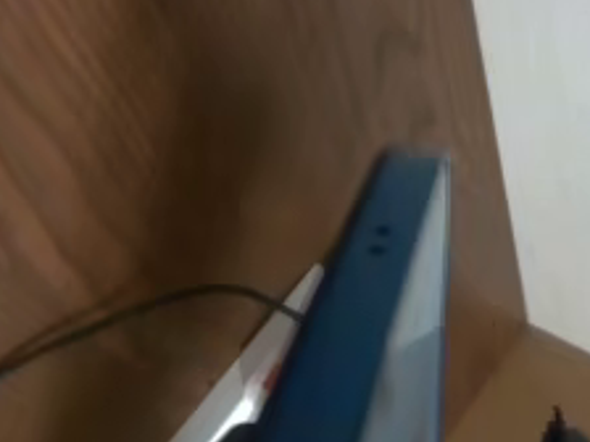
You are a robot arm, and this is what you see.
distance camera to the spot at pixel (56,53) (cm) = 38.2
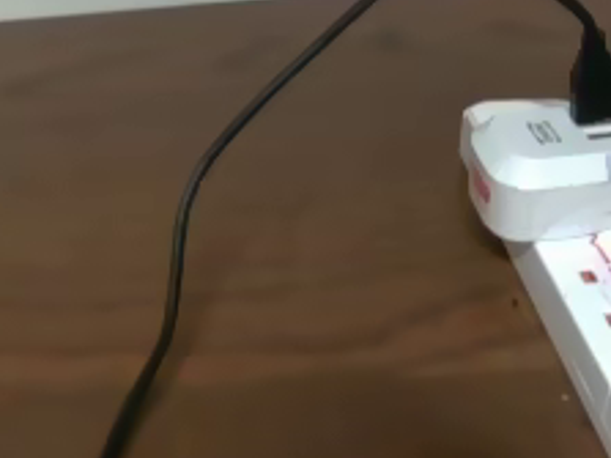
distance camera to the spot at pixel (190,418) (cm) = 31.8
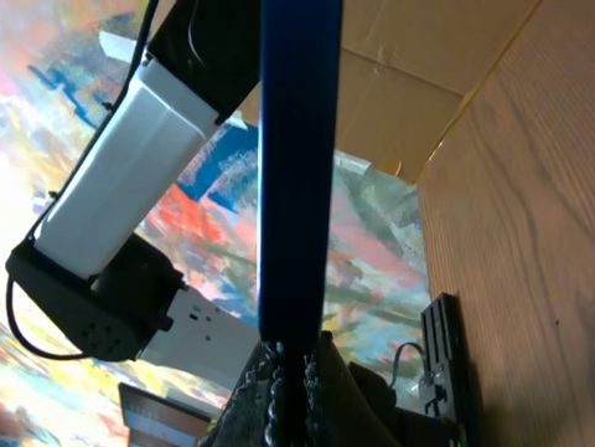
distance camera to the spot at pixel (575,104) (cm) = 46.8
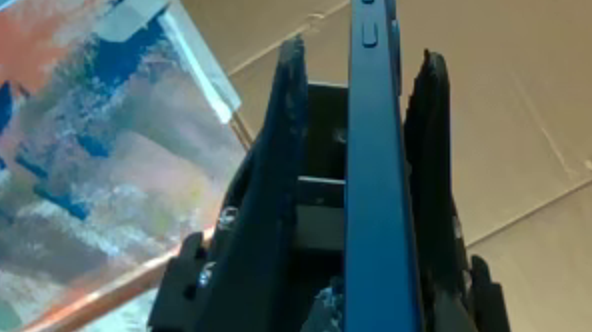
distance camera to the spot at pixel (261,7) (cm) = 90.7
